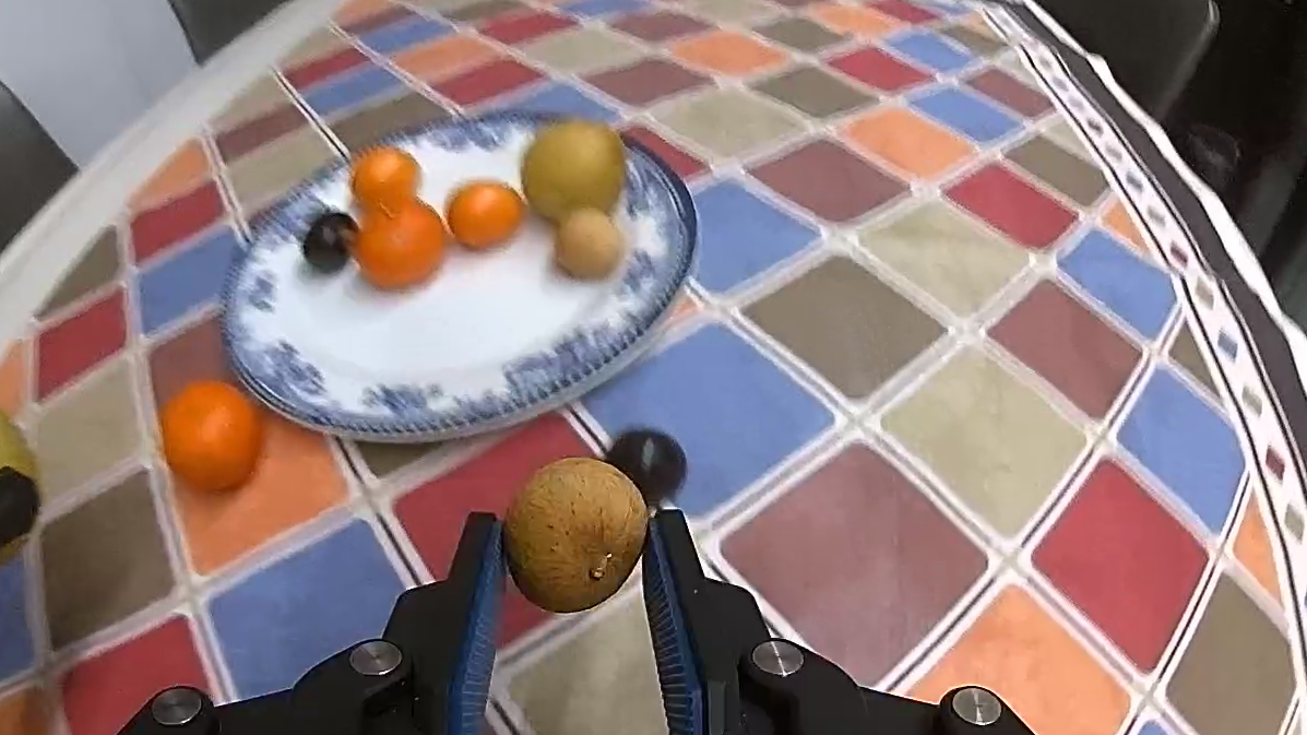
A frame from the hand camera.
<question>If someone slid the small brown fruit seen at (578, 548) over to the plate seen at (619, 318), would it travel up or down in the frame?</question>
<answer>Up</answer>
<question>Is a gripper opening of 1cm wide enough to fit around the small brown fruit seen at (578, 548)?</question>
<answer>Nope</answer>
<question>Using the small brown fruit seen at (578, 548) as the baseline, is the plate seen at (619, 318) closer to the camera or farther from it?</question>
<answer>Farther</answer>
